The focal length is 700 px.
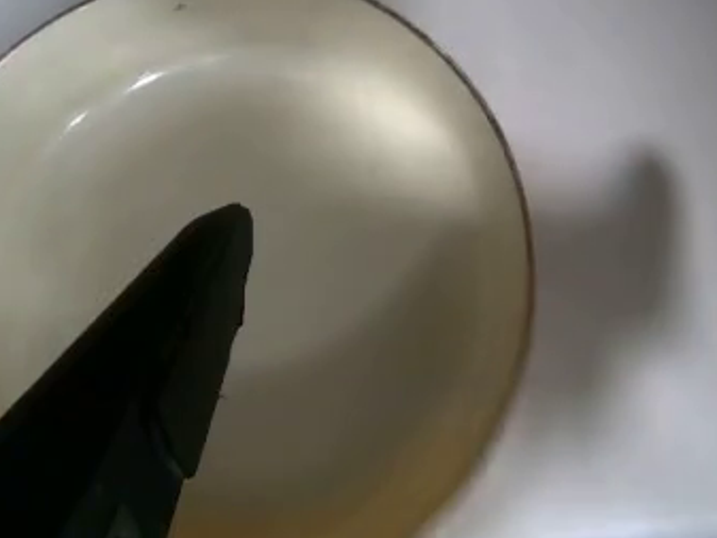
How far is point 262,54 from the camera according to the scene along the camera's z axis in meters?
0.196

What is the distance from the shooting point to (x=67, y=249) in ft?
0.686

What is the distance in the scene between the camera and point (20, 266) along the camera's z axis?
0.209 meters

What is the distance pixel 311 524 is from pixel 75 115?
12.9cm

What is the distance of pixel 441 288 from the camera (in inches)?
7.43

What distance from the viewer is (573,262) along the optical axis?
188mm

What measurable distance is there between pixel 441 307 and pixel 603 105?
0.075m

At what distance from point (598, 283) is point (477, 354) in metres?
0.039

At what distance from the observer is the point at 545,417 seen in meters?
0.184

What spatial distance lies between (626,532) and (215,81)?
0.165 metres

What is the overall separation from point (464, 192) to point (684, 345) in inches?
2.86

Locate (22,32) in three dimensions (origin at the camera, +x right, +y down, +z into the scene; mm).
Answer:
(-101, -73, 228)

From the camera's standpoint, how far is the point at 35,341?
209 millimetres

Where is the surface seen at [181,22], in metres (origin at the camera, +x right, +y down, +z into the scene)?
(-0.046, -0.066, 0.194)

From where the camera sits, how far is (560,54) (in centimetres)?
19.7

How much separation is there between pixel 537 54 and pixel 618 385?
98 millimetres

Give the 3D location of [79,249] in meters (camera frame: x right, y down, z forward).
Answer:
(-0.076, -0.006, 0.209)

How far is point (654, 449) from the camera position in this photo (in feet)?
0.581
